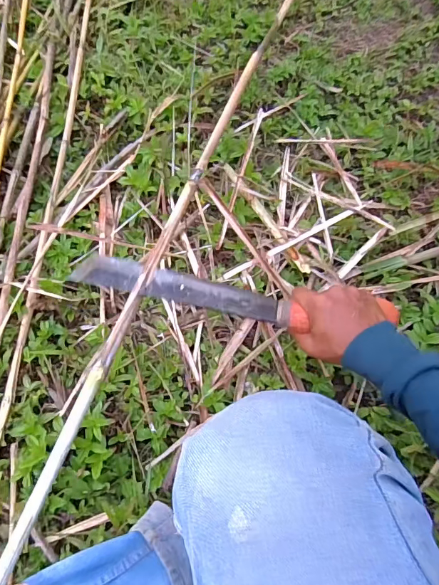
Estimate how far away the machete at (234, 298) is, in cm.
49.9
